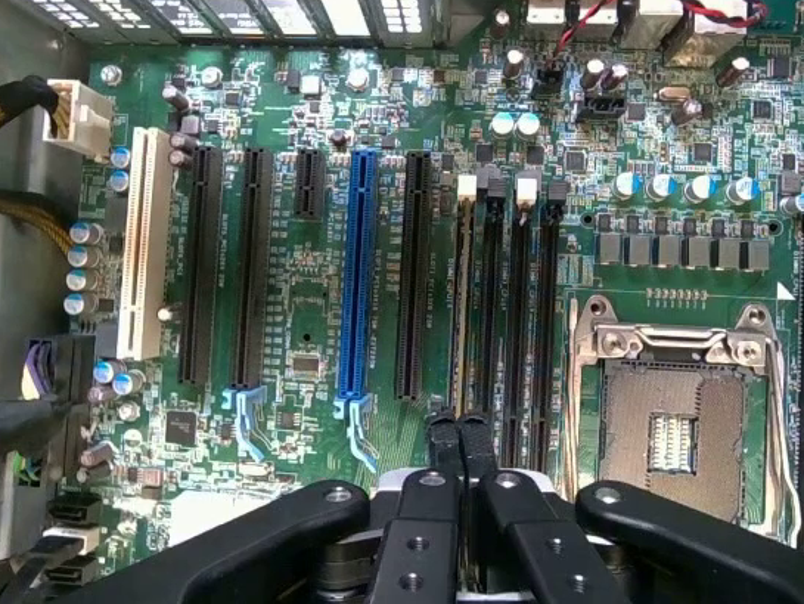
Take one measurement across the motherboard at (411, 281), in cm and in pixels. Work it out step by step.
True size ≈ 27.0 cm
Edge pixels: (69, 296), (801, 265)
Size in the image = sqrt((801 - 69)^2 + (296 - 265)^2) = 733 px
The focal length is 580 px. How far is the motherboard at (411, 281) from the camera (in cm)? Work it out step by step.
Depth = focal length * true size / size in the image = 580 * 27.0 / 733 = 21.4 cm
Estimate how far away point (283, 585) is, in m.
0.092
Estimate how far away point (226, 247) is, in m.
0.223
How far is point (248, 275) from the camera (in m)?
0.215
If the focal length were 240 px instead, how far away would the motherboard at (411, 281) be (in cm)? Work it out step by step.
Depth = focal length * true size / size in the image = 240 * 27.0 / 733 = 8.8 cm
